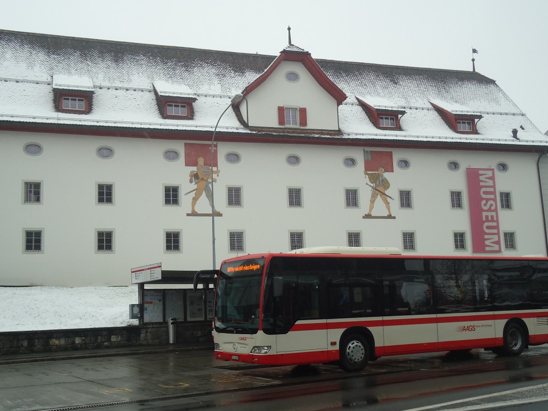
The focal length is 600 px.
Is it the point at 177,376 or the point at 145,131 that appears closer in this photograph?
the point at 177,376

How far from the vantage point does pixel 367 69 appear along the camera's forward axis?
4629cm

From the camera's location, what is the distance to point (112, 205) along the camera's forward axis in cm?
3305

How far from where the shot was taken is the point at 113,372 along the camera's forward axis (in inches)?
619

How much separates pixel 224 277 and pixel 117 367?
15.5 ft

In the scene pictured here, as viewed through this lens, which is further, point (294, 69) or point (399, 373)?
point (294, 69)

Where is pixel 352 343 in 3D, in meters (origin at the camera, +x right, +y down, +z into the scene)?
(1.90, 3.33, 14.52)

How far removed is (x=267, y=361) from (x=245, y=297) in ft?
5.27

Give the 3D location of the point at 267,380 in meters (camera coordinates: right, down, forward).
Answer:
(-0.15, 3.99, 13.61)

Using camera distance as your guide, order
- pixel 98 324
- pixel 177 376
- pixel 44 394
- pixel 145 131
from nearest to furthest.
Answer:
pixel 44 394, pixel 177 376, pixel 98 324, pixel 145 131

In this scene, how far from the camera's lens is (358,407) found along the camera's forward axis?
9375mm

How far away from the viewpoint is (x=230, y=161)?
116 ft

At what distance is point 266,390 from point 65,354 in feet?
36.2

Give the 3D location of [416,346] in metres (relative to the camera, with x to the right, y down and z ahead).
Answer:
(3.63, 3.61, 15.38)

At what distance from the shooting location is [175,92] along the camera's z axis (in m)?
35.8

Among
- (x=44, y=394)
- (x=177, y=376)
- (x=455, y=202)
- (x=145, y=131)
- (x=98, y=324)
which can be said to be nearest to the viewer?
(x=44, y=394)

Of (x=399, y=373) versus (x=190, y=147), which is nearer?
(x=399, y=373)

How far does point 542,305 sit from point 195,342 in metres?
12.7

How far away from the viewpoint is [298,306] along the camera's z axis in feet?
45.2

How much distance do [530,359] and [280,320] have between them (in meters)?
7.52

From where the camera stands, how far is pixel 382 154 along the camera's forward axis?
3864 cm

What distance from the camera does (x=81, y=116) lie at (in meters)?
33.3

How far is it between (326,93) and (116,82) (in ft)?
42.9
